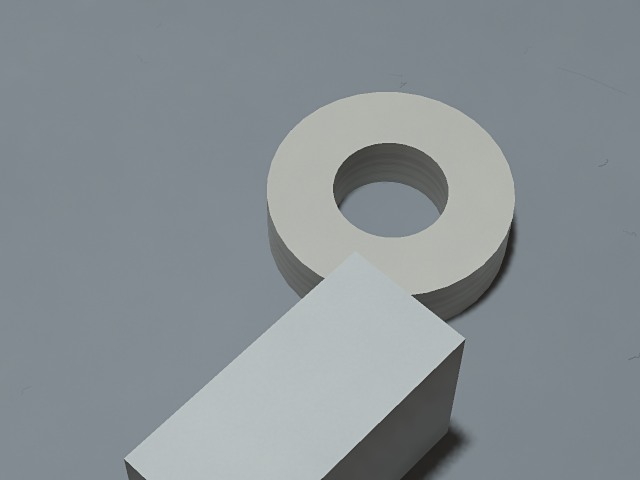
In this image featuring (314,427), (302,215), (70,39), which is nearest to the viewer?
(314,427)

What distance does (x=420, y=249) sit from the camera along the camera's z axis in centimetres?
40.3

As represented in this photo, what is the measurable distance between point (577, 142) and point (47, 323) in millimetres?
164

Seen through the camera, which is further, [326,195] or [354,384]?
[326,195]

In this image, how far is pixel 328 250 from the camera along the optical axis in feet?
1.319

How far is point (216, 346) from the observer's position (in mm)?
407

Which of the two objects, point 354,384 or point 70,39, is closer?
point 354,384

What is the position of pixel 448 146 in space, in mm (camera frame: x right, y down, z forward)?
(36, -26, 421)

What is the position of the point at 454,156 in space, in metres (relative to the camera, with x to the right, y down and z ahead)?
(0.038, -0.023, 0.420)

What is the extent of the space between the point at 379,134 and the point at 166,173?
0.212ft

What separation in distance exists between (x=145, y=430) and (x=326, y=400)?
71 millimetres

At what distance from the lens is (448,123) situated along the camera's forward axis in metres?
0.426

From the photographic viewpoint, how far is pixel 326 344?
351 mm

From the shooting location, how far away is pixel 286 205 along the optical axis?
0.410 m

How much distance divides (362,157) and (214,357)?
0.071 meters

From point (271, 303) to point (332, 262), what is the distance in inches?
1.00

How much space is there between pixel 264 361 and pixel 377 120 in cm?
10.4

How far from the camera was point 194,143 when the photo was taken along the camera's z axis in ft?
1.458

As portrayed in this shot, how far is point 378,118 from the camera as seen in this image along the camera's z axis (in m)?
0.427

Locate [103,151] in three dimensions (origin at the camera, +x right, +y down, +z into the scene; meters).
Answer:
(-0.064, -0.026, 0.443)

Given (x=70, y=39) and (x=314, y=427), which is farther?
(x=70, y=39)

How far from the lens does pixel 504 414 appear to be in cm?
39.7

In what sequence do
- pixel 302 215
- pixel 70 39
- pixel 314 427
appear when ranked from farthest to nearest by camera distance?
pixel 70 39 > pixel 302 215 > pixel 314 427
